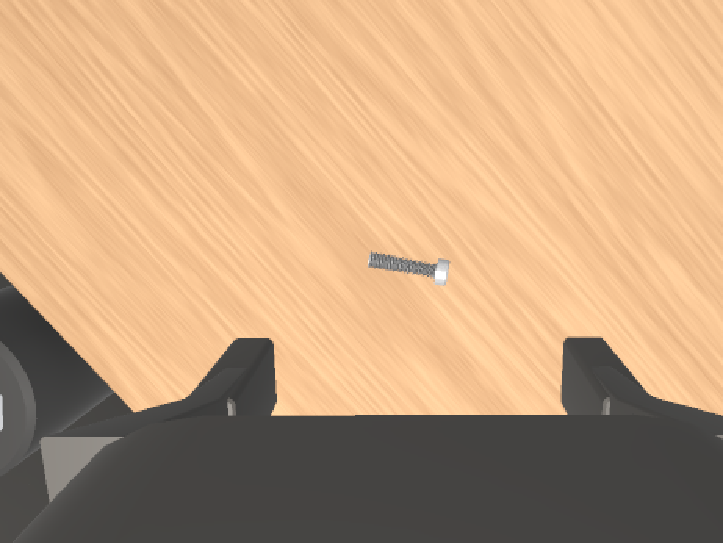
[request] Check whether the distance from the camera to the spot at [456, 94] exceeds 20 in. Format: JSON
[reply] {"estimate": false}
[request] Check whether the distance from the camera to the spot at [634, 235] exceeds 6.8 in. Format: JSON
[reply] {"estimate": true}
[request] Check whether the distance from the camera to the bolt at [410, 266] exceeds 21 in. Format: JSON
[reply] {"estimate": false}
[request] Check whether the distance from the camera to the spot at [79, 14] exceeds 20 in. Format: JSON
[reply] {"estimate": false}
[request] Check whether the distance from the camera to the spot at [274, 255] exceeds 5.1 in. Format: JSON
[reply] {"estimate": true}
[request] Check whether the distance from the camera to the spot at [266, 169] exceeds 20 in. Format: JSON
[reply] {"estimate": false}
